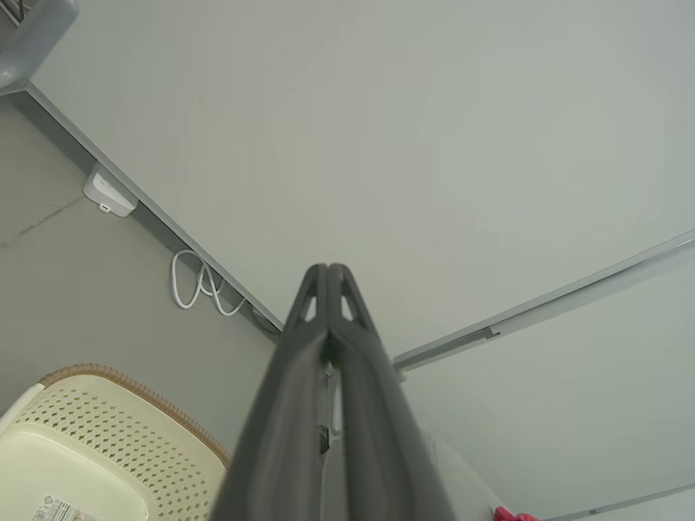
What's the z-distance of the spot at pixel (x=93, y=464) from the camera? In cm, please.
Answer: Somewhere near 45.6 cm.
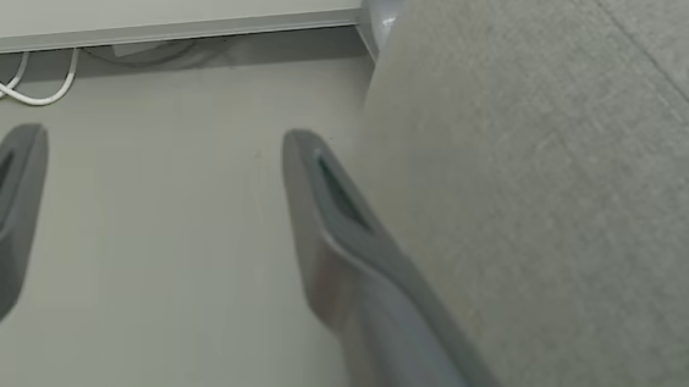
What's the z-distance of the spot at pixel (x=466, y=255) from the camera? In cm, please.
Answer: Somewhere near 23.5 cm.
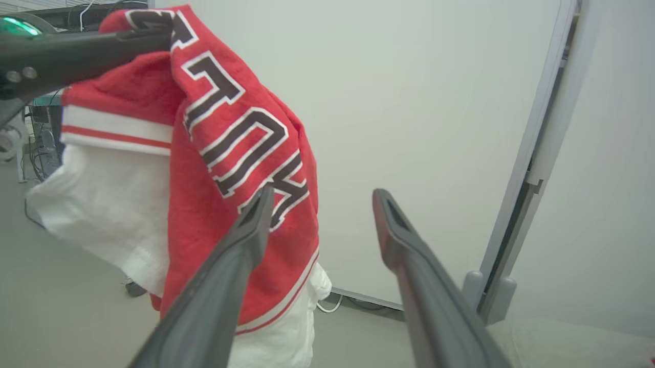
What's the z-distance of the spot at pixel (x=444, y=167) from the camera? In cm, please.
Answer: Somewhere near 58.5 cm.
